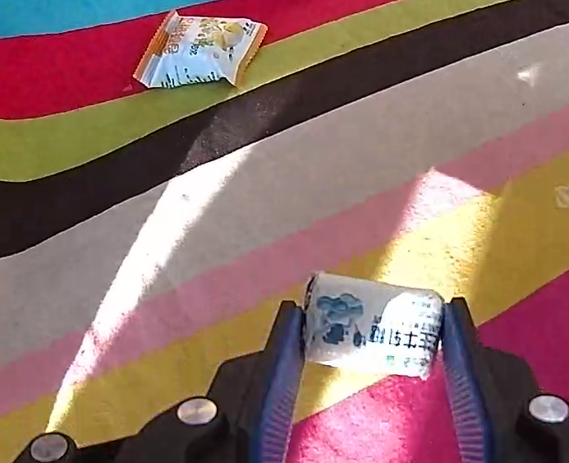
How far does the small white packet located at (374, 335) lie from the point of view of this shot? About 11.5 centimeters.
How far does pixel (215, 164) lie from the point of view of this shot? About 23.3 centimeters.
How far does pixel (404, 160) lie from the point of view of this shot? About 20.5 centimeters.
